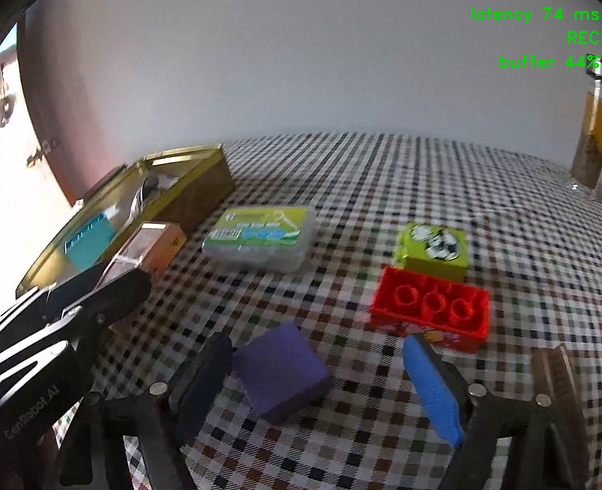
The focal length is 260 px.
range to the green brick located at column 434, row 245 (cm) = 13.3
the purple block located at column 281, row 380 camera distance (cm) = 10.2
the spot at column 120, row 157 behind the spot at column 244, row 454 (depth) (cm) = 49.3
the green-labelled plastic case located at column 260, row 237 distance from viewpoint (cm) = 17.2
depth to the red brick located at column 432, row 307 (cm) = 12.1
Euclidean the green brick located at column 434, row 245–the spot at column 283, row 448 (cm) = 13.4
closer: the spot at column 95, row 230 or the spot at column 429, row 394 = spot at column 429, row 394
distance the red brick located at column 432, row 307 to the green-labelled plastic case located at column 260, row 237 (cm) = 11.5
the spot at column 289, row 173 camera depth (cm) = 29.4
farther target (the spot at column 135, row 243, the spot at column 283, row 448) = spot at column 135, row 243
